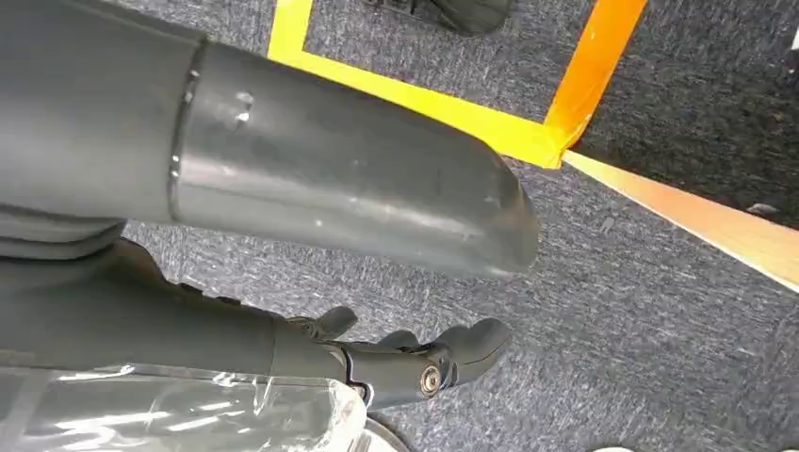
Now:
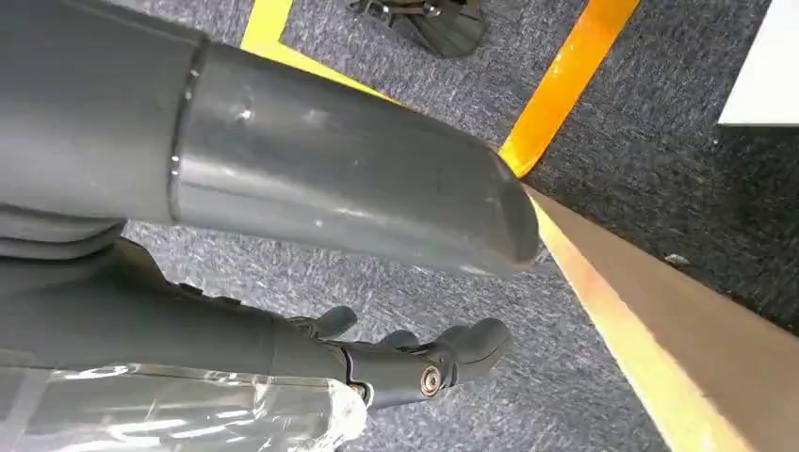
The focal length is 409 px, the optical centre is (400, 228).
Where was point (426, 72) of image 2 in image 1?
[455, 54]
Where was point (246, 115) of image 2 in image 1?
moved
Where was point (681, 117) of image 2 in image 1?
[746, 50]
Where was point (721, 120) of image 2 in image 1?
[794, 45]
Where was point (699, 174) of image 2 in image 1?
[776, 110]
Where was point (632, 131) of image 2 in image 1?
[690, 76]
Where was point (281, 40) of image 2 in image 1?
[304, 49]
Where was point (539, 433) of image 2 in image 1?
[628, 417]
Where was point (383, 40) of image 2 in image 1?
[406, 30]
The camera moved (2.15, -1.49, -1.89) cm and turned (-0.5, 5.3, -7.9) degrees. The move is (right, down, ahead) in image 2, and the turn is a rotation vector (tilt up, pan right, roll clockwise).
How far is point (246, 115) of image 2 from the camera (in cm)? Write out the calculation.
Same point in image 1: it moved, so can't triangulate
Depth by eye: about 11.6 cm
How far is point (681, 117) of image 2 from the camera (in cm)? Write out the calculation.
Same point in image 1: (746, 50)
Lens distortion: small
With the camera's turn undone = (746, 50) rotated by (0.5, -5.3, 7.9) degrees = (706, 102)
Parallax in x = 706 - 681 = 25 px
Pixels from centre = 706 - 400 = 306 px
Depth = (focal length * move right - pixels from centre * move ahead) / parallax = (409 * 2.15 - 306 * (-1.89)) / 25 = (879.35 - (-578.34)) / 25 = 1457.69 / 25 = 58.3 cm
